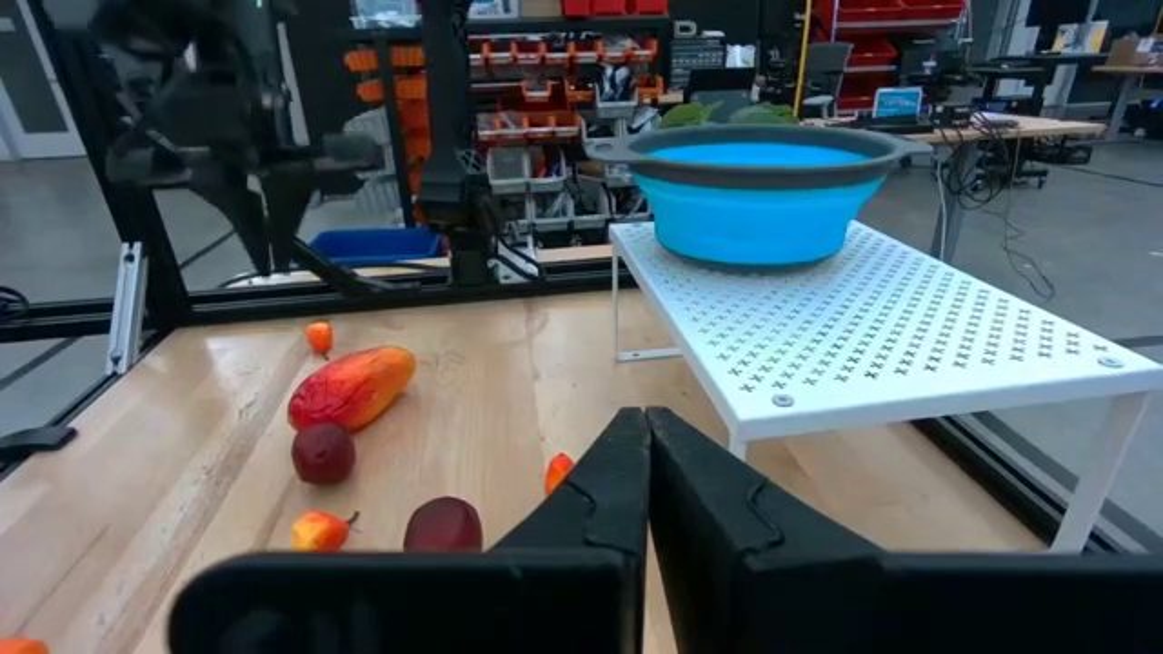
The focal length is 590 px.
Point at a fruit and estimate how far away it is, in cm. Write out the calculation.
Pixel: (349, 391)
Endpoints: (291, 423), (414, 361)
Size in pixels = √((414 − 291)² + (423 − 361)²) = 138 px
Actual size ≈ 11.4 cm
Depth = focal length × actual size ÷ size in pixels = 590 × 11.4 ÷ 138 = 48.7 cm
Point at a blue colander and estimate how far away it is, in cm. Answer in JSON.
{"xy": [756, 189], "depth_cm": 36.2}
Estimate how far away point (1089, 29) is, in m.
4.377
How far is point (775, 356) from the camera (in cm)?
31.1
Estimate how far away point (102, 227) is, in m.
3.734
